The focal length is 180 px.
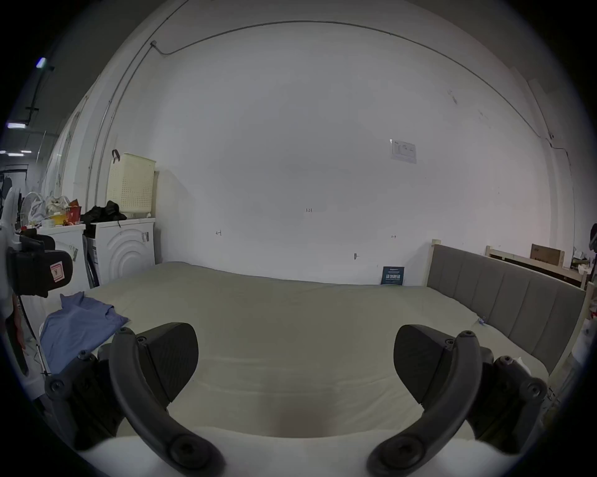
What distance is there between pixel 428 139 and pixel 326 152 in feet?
2.85

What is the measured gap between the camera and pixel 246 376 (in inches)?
13.65

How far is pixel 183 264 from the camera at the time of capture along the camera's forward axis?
117.3cm

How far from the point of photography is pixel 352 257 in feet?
3.79

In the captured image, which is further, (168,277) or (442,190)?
(442,190)

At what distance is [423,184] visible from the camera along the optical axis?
105.7cm

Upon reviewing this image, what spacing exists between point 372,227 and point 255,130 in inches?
42.13

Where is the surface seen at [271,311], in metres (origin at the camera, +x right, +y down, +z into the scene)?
(-0.115, 0.308, 0.708)

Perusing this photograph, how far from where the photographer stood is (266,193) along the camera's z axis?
1145mm

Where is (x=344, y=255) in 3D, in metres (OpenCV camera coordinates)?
(0.305, 0.110, 1.159)

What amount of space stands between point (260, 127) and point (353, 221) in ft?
3.07

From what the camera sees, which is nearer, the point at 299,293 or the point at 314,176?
the point at 299,293

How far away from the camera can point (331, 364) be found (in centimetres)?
41.7

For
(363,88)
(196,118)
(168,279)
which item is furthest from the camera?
(196,118)

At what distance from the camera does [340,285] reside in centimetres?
108.7

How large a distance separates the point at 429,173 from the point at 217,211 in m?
1.62

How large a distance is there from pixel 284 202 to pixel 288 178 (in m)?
0.16

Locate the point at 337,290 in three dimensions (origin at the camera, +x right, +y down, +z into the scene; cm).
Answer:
(22.9, 30.3, 99.8)

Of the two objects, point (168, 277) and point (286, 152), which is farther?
point (286, 152)

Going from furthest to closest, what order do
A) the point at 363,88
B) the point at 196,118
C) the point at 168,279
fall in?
the point at 196,118, the point at 363,88, the point at 168,279

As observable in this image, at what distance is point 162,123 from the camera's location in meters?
1.12

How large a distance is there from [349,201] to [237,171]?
80.2 centimetres

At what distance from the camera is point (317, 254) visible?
1168mm
